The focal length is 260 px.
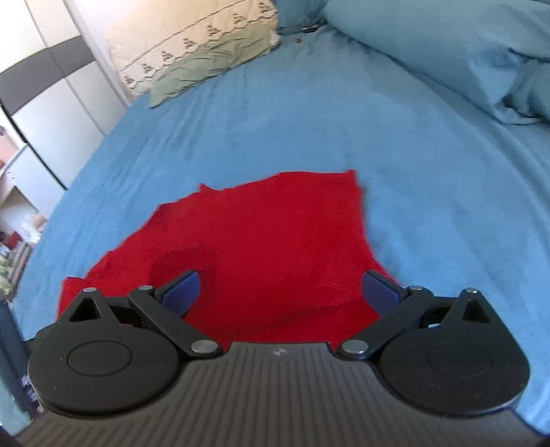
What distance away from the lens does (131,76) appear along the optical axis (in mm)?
1147

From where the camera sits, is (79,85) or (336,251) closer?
(336,251)

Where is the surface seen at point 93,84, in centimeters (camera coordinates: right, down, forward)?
(-106.4, -76.5, 101.6)

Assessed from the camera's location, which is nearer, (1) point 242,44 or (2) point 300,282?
(2) point 300,282

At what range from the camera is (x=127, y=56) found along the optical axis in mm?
1052

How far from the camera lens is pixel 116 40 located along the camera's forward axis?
0.97 meters

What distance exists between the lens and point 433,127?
0.887 feet

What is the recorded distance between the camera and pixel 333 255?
221 millimetres

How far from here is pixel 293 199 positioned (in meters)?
0.28

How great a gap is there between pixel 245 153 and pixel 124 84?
4.475 ft

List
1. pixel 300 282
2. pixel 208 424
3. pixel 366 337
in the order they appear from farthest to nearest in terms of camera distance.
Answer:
1. pixel 300 282
2. pixel 366 337
3. pixel 208 424

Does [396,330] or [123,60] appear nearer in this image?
[396,330]

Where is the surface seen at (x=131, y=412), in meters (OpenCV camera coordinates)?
(-0.030, 0.040, 0.034)

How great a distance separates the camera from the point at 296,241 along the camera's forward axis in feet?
0.81

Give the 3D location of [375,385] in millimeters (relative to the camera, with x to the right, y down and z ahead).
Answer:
(21, 36, 44)

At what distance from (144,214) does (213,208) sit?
6.90 inches

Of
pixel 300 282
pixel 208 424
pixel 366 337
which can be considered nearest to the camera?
pixel 208 424

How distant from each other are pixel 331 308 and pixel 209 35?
139.1 cm

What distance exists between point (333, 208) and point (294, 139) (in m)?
0.17

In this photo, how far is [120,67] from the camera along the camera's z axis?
109.5 centimetres

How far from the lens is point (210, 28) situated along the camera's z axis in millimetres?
1014

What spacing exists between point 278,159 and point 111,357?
1.118 feet

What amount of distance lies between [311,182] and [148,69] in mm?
1409
